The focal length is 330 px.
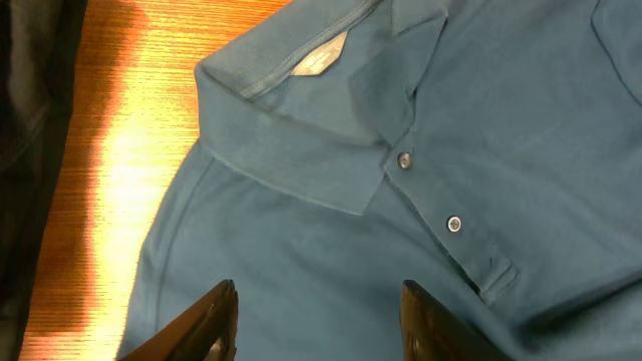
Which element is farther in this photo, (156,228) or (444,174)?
(444,174)

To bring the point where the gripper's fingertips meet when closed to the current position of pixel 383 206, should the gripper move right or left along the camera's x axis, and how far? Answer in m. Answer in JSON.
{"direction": "right", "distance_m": 0.046}

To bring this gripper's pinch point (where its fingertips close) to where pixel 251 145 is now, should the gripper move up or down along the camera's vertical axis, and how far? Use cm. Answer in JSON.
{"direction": "up", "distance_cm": 5.8}

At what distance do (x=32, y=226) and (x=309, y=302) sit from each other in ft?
0.57

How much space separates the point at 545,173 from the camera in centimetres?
25.8

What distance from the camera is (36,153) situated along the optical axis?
0.589 ft

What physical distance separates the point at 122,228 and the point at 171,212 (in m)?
0.03

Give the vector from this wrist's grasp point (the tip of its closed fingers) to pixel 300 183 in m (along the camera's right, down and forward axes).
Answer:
(-0.014, -0.032, 0.135)

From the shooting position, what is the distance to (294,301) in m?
0.23

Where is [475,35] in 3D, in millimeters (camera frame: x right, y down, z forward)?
(121, -114, 252)

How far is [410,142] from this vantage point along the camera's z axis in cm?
24.2

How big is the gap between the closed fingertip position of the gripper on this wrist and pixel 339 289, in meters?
0.14

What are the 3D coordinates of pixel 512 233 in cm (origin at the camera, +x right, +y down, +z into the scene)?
(14.9, 4.1, 25.3)

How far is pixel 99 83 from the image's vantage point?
0.21 metres

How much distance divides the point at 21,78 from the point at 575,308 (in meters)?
0.40

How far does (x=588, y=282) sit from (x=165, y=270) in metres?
0.33

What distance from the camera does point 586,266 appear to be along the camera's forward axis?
261mm

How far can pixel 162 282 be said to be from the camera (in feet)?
0.71

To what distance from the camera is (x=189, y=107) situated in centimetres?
22.1

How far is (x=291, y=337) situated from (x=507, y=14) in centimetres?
29.6

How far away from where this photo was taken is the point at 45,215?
0.626 feet

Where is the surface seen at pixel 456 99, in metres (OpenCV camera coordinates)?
(0.104, -0.062, 0.248)

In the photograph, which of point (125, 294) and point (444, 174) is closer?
point (125, 294)

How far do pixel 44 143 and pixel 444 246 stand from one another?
0.872ft

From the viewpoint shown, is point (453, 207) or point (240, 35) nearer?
point (240, 35)
